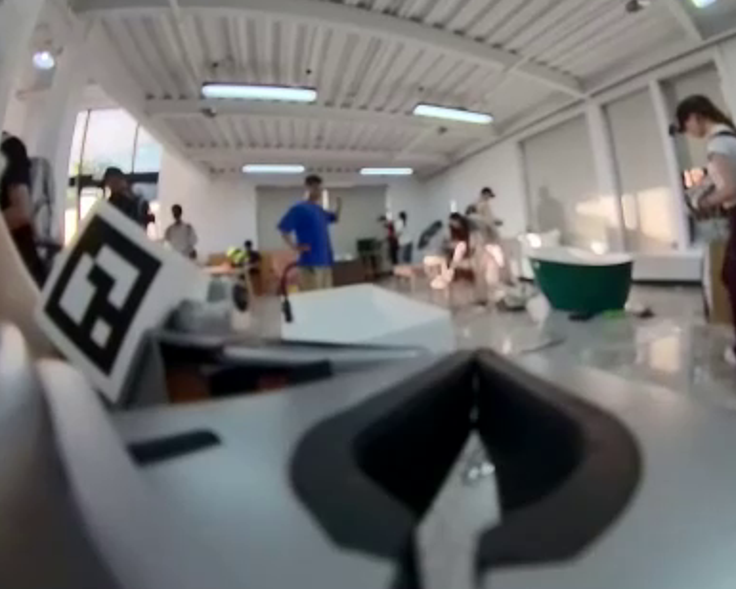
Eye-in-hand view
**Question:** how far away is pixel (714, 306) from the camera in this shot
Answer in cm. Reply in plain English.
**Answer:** Pixel (714, 306) appears at a camera distance of 116.0 cm.

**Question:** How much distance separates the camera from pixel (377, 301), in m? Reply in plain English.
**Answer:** Pixel (377, 301) is at a depth of 1.897 m.

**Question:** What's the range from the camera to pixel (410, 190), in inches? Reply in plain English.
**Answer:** Looking through the camera, pixel (410, 190) is about 242.6 in away.

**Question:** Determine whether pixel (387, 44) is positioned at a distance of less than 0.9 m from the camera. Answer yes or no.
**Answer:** no

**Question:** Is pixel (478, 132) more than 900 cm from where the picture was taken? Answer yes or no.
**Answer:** no

